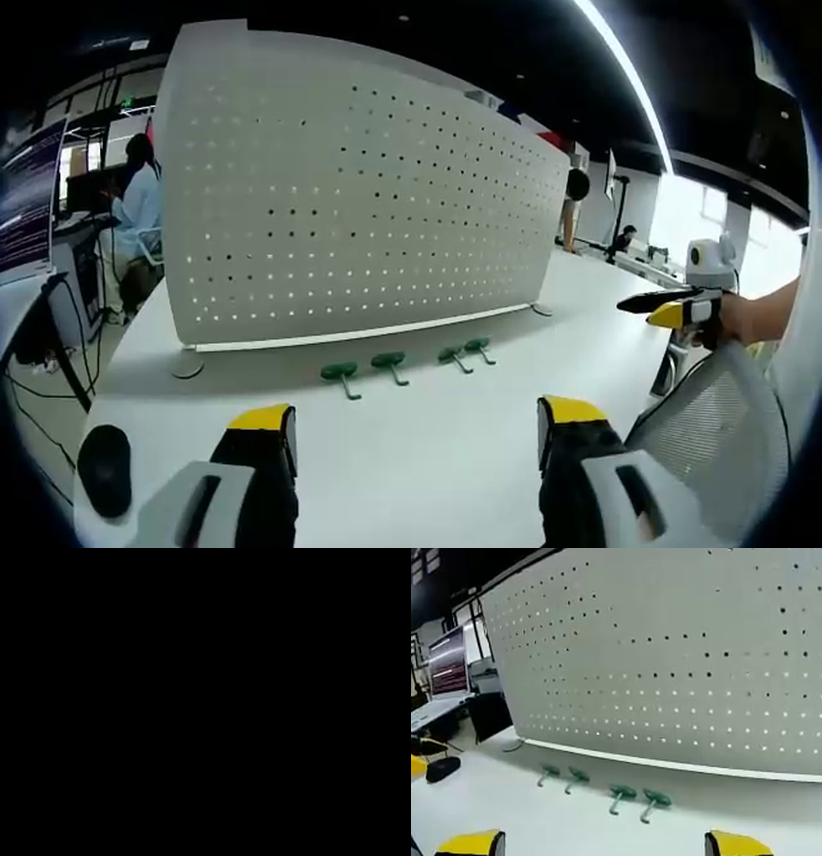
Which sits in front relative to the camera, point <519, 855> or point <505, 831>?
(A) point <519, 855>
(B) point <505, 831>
A
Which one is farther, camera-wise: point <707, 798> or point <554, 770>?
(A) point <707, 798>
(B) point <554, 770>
B
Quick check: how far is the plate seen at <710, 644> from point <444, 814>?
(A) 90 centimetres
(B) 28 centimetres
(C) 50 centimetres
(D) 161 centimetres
C
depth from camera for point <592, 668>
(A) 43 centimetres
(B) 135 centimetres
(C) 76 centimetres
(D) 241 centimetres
A
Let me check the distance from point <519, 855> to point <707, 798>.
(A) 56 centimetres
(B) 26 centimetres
B
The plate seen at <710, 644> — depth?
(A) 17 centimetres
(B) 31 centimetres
B
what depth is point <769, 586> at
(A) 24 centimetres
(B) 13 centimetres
A
